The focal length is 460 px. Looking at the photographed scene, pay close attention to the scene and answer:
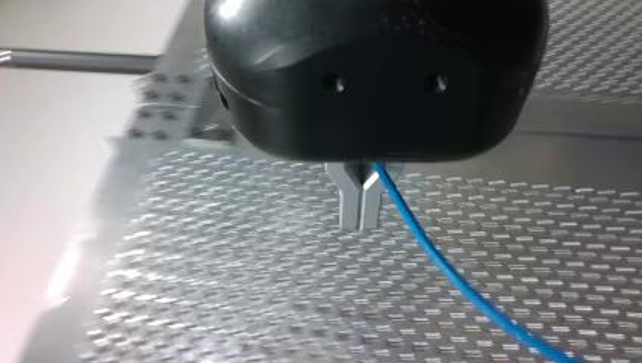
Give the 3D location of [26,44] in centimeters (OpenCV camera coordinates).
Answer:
(-44.2, -22.3, 67.8)

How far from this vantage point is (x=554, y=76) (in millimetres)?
519

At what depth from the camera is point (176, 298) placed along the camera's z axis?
0.41m

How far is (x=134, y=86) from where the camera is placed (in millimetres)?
579

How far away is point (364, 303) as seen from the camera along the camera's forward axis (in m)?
0.39

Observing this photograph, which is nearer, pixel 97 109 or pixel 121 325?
pixel 121 325

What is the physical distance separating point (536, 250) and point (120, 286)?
375mm

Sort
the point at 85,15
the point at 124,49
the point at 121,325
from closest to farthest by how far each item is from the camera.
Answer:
the point at 121,325, the point at 124,49, the point at 85,15

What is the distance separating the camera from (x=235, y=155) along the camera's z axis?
496mm

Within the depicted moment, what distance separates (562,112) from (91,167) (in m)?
0.51

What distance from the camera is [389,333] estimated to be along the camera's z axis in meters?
0.38

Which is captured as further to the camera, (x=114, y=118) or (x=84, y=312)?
(x=114, y=118)

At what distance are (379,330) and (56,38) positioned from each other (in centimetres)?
63.4

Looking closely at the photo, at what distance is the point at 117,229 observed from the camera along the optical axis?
17.98 inches

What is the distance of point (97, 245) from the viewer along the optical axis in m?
0.45

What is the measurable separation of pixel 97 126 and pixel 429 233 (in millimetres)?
405

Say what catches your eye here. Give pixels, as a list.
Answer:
- blue cable [445, 273]

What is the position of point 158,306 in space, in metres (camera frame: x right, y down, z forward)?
(-0.148, 0.098, 0.408)
